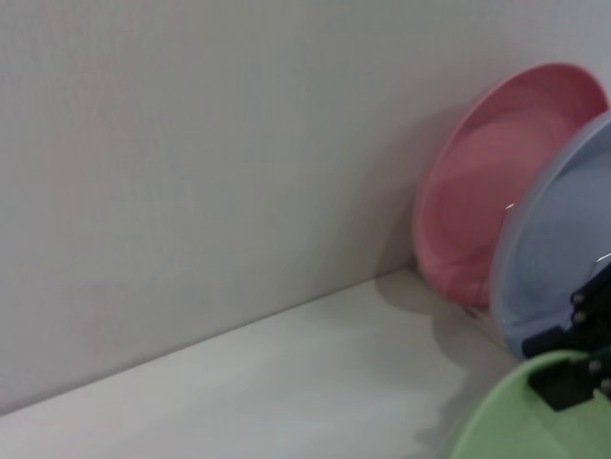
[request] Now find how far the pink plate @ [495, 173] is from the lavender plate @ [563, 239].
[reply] 0.077 m
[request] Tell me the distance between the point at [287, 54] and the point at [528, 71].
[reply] 0.181 m
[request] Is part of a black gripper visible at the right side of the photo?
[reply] Yes, it is.
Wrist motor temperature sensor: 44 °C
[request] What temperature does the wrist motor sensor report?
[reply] 44 °C
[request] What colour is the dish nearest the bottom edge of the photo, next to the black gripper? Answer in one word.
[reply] Green
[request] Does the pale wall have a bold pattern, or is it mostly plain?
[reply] The wall is mostly plain, with no bold pattern.
